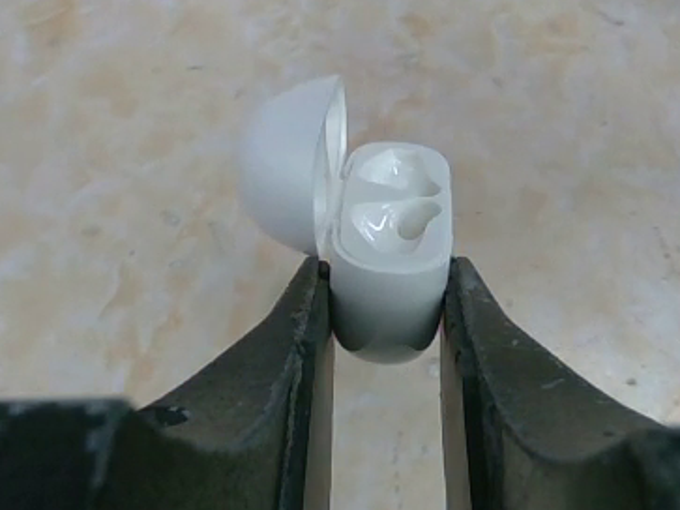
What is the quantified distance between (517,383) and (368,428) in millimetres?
246

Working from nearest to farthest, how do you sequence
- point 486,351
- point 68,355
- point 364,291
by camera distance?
point 486,351
point 364,291
point 68,355

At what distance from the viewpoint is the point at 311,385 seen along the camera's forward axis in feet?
0.315

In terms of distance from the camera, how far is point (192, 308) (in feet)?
1.139

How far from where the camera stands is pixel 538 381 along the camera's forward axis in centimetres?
8.7

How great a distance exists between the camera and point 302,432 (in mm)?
89

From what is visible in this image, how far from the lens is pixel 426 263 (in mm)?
117

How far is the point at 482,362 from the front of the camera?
9.4 centimetres

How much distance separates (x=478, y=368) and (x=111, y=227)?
30.2 cm

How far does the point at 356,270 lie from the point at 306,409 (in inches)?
1.27

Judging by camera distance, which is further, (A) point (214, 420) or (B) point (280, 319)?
(B) point (280, 319)

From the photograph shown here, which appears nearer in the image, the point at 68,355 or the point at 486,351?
the point at 486,351

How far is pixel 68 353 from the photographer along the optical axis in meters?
0.341

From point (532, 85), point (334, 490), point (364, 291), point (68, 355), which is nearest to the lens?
point (364, 291)

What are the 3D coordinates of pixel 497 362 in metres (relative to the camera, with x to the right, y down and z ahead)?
(0.020, 0.014, 0.094)

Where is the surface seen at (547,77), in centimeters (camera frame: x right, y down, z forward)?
(11.6, -9.8, 39.4)

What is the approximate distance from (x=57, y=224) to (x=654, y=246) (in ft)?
0.965

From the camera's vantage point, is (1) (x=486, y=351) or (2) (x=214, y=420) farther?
(1) (x=486, y=351)

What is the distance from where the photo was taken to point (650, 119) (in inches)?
15.08

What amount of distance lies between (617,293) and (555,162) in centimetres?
7.5

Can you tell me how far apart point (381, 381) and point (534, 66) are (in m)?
0.196

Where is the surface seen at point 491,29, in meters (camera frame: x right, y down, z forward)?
(0.088, -0.130, 0.408)

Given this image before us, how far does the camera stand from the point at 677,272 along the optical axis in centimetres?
34.9
